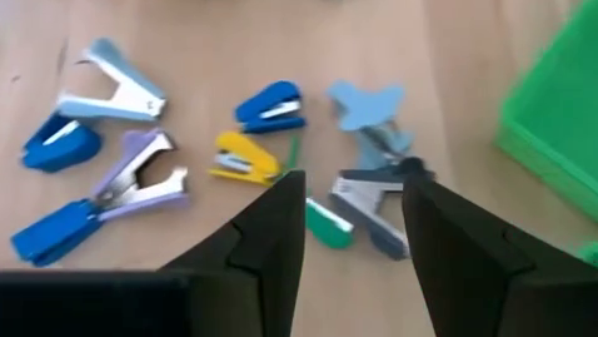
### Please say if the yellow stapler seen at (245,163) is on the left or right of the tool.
left

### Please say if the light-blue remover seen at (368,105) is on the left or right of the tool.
right

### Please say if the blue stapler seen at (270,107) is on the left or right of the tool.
left

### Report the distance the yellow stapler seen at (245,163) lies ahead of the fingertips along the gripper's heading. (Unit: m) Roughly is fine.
0.11

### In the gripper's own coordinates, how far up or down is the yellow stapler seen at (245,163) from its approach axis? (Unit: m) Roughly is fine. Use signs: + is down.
0.04

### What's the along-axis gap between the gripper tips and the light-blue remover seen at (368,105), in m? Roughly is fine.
0.10

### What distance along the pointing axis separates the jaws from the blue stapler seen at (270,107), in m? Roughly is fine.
0.12

